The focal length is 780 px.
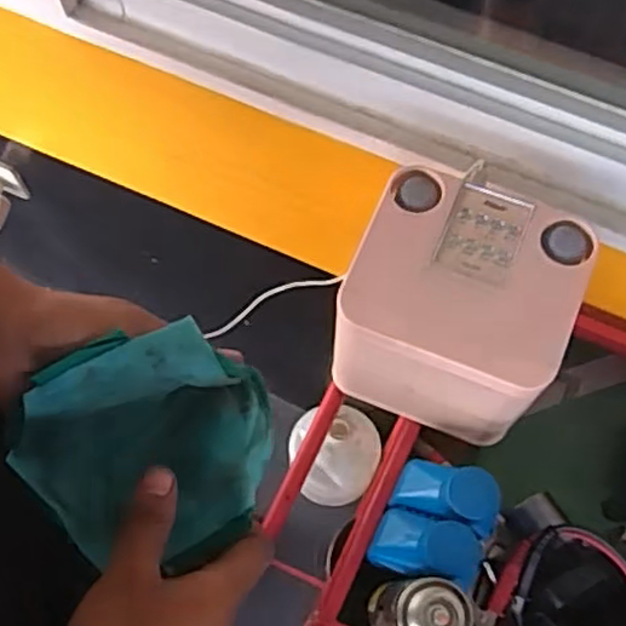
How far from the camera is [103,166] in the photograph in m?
0.900

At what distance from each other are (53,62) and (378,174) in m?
0.343

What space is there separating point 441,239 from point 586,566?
28.1cm

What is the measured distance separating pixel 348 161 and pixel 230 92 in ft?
0.374

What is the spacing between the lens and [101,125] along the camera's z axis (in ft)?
2.720

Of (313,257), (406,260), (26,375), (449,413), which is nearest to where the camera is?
(26,375)

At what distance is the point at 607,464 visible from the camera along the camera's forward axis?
69.8 cm

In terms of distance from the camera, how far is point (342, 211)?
74.1 cm

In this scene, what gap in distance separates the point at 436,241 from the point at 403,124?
124 millimetres

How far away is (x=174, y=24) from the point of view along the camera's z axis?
662 mm

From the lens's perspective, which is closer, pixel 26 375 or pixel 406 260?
pixel 26 375

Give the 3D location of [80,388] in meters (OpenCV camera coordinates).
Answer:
(-0.118, 0.038, 0.390)

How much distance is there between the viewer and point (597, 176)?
0.598m

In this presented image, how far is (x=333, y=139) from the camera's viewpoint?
667 millimetres

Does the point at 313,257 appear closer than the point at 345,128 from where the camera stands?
No

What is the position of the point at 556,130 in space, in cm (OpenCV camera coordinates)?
(17.4, -13.0, 58.8)

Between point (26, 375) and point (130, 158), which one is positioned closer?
point (26, 375)

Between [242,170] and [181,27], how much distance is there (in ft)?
0.495

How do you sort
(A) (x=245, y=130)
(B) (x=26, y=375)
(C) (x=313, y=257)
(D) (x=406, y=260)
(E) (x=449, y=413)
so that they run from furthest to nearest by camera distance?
(C) (x=313, y=257) > (A) (x=245, y=130) > (E) (x=449, y=413) > (D) (x=406, y=260) > (B) (x=26, y=375)

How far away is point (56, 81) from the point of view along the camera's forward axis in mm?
797

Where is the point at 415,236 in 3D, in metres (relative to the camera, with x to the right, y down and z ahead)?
(0.072, -0.053, 0.566)

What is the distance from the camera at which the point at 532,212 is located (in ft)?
1.870

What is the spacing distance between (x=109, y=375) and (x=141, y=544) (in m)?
0.085
